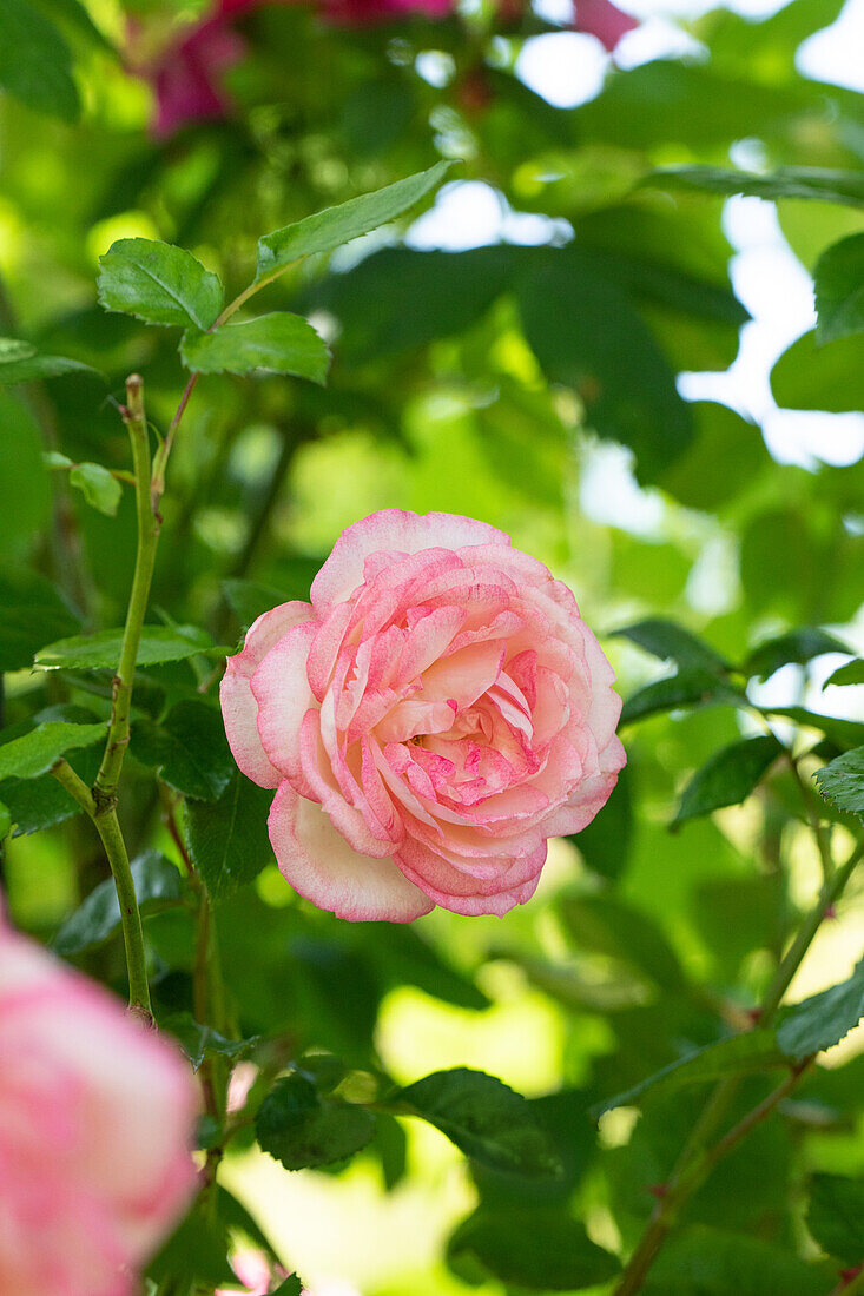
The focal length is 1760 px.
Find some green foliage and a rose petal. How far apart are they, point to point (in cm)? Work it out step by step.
Green foliage: pixel (344, 222), depth ≈ 38.7 cm
Rose petal: pixel (244, 696), depth ≈ 38.6 cm
Offset across the image ≈ 10.6 cm
Depth offset = 38.7 - 38.6 = 0.1 cm
Total distance = √(offset across the image² + depth offset²) = √(10.6² + 0.1²) = 10.6 cm
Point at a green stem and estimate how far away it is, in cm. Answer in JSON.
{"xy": [137, 603], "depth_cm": 35.8}
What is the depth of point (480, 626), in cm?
39.7
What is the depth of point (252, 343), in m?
0.383
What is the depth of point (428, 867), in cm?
38.3
